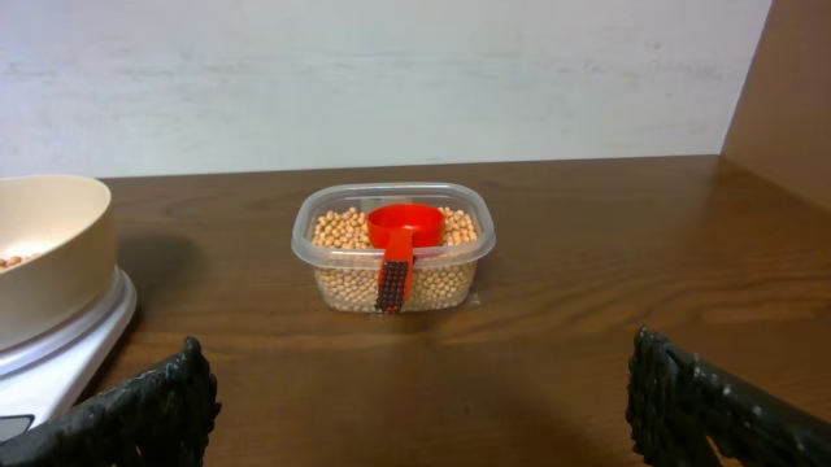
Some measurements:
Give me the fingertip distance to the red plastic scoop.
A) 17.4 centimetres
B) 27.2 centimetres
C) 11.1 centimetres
B
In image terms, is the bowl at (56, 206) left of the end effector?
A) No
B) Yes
B
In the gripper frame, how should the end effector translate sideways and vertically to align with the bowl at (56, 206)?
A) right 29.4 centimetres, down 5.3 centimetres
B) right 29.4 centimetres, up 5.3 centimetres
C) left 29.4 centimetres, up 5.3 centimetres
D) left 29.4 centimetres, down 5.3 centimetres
D
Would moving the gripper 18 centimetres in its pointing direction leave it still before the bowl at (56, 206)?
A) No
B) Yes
B
